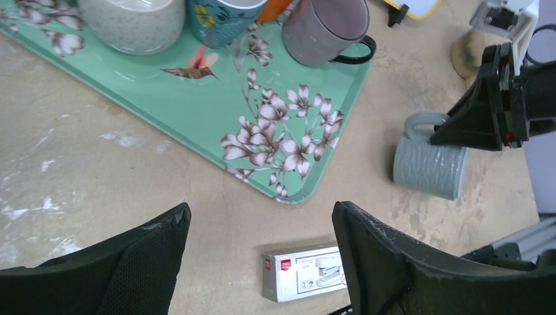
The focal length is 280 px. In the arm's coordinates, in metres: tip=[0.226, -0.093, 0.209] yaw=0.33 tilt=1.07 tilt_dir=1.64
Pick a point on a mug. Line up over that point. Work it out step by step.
Mug: pixel (429, 165)
Going straight down, the gripper lands at: (201, 210)
Gap right in the image ≈ 0.290 m
Gap up in the image ≈ 0.061 m
Image right, in the arm's axes = (cos(yaw), sin(yaw)) = (cos(0.33), sin(0.33)) = (0.946, 0.324)
Image up, in the arm's axes = (-sin(yaw), cos(yaw)) = (-0.324, 0.946)
Move = gap right × image right + gap up × image up = 0.290 × (0.946, 0.324) + 0.061 × (-0.324, 0.946) = (0.255, 0.152) m
New position = tip + move = (0.226, -0.093) + (0.255, 0.152) = (0.481, 0.059) m
Distance to move = √(0.255² + 0.152²) = 0.297 m
Already lined up (within 0.02 m)? 0.297 ≥ 0.02, so no
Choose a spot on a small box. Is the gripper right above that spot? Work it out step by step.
Small box: pixel (301, 269)
Going straight down, the gripper lands at: (201, 210)
Gap right in the image ≈ 0.114 m
Gap up in the image ≈ -0.068 m
Image right, in the arm's axes = (cos(yaw), sin(yaw)) = (cos(0.33), sin(0.33)) = (0.946, 0.324)
Image up, in the arm's axes = (-sin(yaw), cos(yaw)) = (-0.324, 0.946)
Move = gap right × image right + gap up × image up = 0.114 × (0.946, 0.324) + (-0.068) × (-0.324, 0.946) = (0.130, -0.027) m
New position = tip + move = (0.226, -0.093) + (0.130, -0.027) = (0.356, -0.120) m
Distance to move = √(0.130² + (-0.027)²) = 0.133 m
Lined up (within 0.02 m)? 0.133 ≥ 0.02, so no
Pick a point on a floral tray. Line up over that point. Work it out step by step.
Floral tray: pixel (256, 111)
Going straight down, the gripper lands at: (201, 210)
Gap right in the image ≈ 0.061 m
Gap up in the image ≈ 0.127 m
Image right, in the arm's axes = (cos(yaw), sin(yaw)) = (cos(0.33), sin(0.33)) = (0.946, 0.324)
Image up, in the arm's axes = (-sin(yaw), cos(yaw)) = (-0.324, 0.946)
Move = gap right × image right + gap up × image up = 0.061 × (0.946, 0.324) + 0.127 × (-0.324, 0.946) = (0.017, 0.140) m
New position = tip + move = (0.226, -0.093) + (0.017, 0.140) = (0.243, 0.047) m
Distance to move = √(0.017² + 0.140²) = 0.141 m
Already lined up (within 0.02 m)? 0.141 ≥ 0.02, so no
